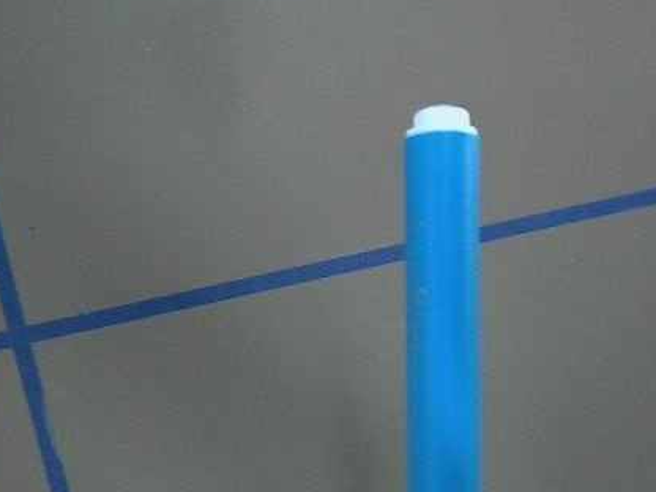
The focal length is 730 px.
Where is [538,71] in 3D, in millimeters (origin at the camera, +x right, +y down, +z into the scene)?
(122, -101, 414)

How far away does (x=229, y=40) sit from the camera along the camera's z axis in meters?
0.40

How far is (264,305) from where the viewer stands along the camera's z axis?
420 mm

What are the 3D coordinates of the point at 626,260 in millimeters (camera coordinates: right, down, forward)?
(182, 9, 433)

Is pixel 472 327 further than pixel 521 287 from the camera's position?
No

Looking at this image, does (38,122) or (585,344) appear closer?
(38,122)

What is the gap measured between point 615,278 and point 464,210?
1.083 feet

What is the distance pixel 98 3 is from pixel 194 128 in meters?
0.08

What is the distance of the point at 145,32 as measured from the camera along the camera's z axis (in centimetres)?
39.6

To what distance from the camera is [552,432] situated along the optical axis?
1.455ft

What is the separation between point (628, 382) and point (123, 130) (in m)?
0.34

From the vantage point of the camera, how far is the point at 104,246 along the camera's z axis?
410 millimetres

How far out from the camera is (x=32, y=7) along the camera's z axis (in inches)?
15.40

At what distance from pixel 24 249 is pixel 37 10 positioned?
4.99 inches

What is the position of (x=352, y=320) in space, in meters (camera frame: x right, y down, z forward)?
(0.014, 0.044, 0.425)

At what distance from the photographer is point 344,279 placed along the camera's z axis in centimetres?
42.2

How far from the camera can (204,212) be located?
411mm

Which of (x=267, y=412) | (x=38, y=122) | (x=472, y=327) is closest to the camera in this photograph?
(x=472, y=327)

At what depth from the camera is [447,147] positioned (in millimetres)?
139

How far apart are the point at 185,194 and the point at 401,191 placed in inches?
4.76

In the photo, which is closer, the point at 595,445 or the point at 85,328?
the point at 85,328

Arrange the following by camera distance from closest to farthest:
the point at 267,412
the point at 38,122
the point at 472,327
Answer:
the point at 472,327 → the point at 38,122 → the point at 267,412

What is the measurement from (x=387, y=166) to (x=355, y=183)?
0.02m
